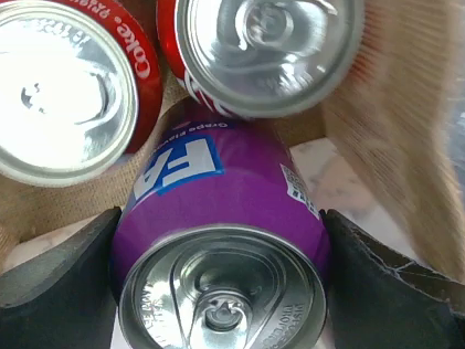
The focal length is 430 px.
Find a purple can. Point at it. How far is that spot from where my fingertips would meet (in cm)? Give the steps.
Where the fingertips would meet: at (223, 224), depth: about 14.9 cm
Purple can: at (220, 256), depth: about 10.5 cm
Ahead = object depth - fingertip depth = 10.5 - 14.9 = -4.4 cm
Right of the fingertips: about 0.0 cm
Down from the fingertips: about 0.3 cm
Straight-line distance = sqrt(ahead^2 + right^2 + down^2) = sqrt((-4.4)^2 + 0.0^2 + 0.3^2) = 4.4 cm
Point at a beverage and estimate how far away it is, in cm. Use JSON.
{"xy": [53, 85], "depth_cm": 12.4}
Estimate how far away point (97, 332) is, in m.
0.113
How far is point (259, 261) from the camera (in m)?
0.105
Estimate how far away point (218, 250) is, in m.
0.104
